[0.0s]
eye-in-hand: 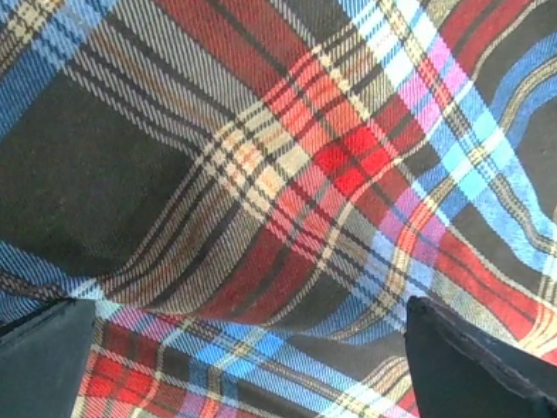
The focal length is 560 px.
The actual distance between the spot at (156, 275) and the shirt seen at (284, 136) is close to 5.1cm.
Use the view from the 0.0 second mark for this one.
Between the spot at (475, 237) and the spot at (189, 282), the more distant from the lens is the spot at (475, 237).
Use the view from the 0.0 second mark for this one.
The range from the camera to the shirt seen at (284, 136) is 14.7cm.
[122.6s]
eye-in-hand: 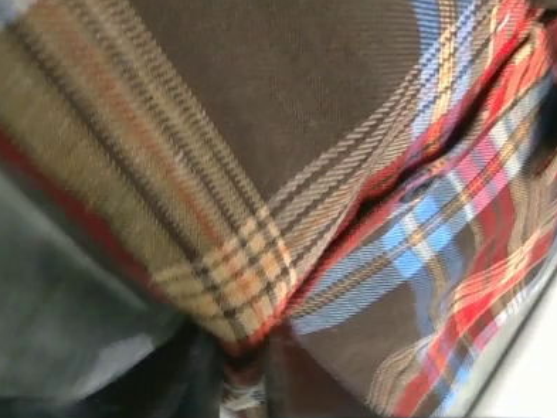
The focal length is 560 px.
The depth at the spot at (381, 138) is 13.3cm.
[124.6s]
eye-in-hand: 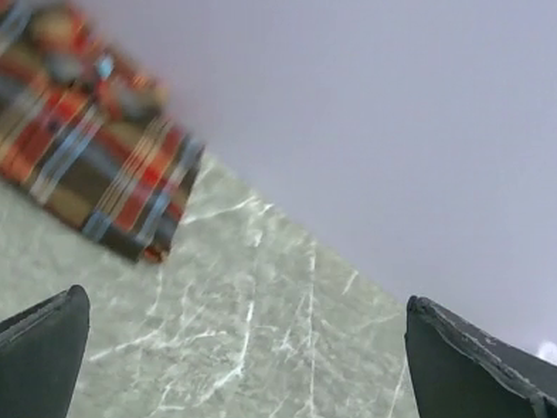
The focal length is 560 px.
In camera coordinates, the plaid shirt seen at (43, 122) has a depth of 55.3cm.
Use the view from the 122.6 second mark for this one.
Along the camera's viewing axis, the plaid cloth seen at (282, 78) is 11.2cm out.
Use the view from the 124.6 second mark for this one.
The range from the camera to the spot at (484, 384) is 9.5cm.
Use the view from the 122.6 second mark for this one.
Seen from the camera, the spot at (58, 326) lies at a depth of 11.8cm.
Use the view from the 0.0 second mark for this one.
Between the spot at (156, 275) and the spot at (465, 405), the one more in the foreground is the spot at (465, 405).
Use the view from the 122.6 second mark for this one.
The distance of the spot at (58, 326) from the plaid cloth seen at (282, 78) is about 7.1cm.
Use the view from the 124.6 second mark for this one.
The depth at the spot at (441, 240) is 78.9cm.
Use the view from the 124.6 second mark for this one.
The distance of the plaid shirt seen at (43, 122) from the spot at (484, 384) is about 54.5cm.
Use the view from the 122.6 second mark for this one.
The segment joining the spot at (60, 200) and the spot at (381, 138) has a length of 7.4cm.
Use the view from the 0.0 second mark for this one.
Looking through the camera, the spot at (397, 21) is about 14.3cm away.
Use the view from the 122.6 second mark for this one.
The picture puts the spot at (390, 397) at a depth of 20.2cm.
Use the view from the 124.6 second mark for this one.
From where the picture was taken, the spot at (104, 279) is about 56.0cm away.
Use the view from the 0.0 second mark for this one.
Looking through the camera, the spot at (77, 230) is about 13.6cm away.
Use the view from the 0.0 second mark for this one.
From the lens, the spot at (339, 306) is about 18.0cm away.
